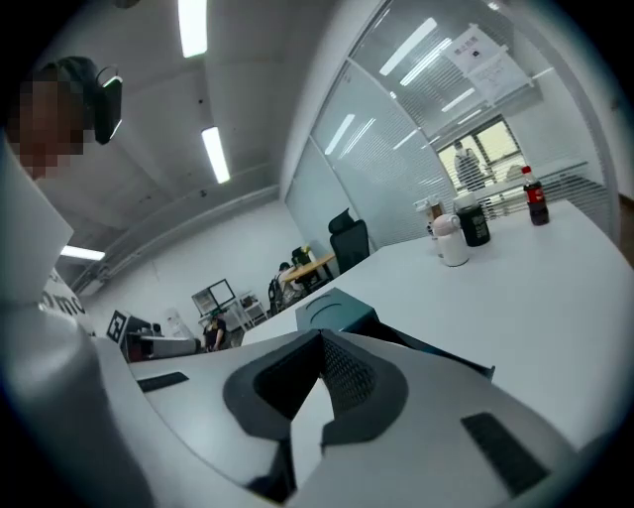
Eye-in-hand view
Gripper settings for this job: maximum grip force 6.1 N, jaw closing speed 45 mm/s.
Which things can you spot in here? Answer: Gripper, white table, bottles, office chair, glass partition, ceiling lights, people
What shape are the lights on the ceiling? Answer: They are long, narrow rectangles.
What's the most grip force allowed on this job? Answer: The maximum grip force is 6.1 N.
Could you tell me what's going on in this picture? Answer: A wide-angle view from a gripper shows its jaws near a white table in a bright office, with bottles on the table, glass partitions and a few people around the room.
Camera-to-spot at (400, 283) range? [m] Format: JSON Answer: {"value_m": 0.427}
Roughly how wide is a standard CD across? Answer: About 12 centimetres
The spot at (294, 213) closer than the teal box at (337, 311)? Format: JSON Answer: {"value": false}
